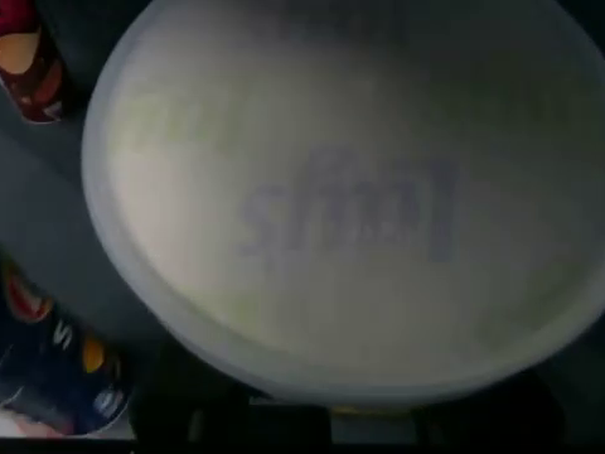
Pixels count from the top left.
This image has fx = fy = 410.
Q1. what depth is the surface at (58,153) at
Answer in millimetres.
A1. 417 millimetres

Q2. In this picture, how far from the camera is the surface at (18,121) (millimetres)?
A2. 443 millimetres

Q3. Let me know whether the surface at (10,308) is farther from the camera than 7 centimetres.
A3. yep

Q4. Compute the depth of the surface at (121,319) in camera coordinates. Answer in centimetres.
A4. 31.8 centimetres

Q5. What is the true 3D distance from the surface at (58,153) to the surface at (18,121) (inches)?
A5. 3.0 inches

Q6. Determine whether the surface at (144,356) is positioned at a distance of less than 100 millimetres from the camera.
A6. nope

